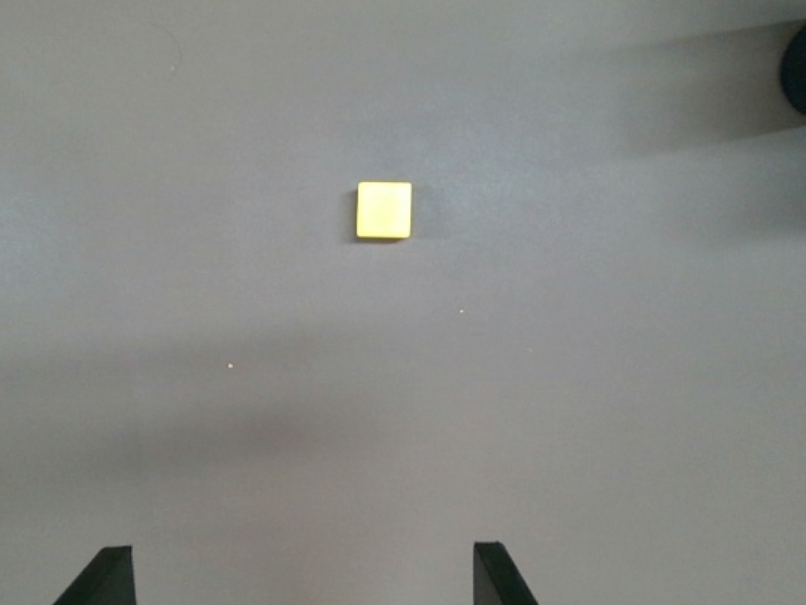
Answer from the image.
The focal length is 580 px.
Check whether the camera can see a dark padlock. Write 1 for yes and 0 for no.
0

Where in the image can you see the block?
column 384, row 209

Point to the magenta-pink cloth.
no magenta-pink cloth in view

